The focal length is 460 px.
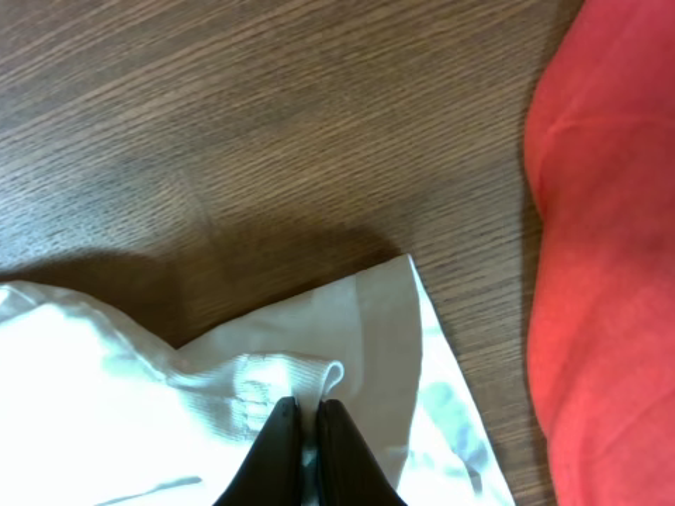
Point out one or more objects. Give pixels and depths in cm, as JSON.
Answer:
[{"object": "red shirt", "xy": [660, 253], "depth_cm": 19.1}]

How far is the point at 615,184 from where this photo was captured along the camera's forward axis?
187mm

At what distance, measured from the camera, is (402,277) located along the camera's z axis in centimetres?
20.3

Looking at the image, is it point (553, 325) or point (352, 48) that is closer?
point (352, 48)

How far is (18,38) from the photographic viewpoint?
7.03 inches

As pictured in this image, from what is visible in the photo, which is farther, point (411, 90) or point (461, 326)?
point (461, 326)

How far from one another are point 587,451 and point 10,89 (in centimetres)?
30.7

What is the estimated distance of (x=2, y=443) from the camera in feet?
0.721

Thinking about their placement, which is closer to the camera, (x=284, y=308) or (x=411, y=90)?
(x=411, y=90)

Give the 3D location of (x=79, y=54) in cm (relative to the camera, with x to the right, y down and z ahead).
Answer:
(-10.6, -8.2, 18.1)

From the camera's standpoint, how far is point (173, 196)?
19.7cm

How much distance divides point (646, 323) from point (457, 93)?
0.126m

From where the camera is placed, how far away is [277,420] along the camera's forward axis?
80 mm

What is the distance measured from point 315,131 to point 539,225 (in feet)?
0.345

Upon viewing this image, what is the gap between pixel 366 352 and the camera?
0.206m

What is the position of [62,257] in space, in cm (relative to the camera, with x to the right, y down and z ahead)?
(-12.8, 0.2, 20.5)

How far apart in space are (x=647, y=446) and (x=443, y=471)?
93mm

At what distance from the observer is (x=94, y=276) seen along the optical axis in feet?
0.683
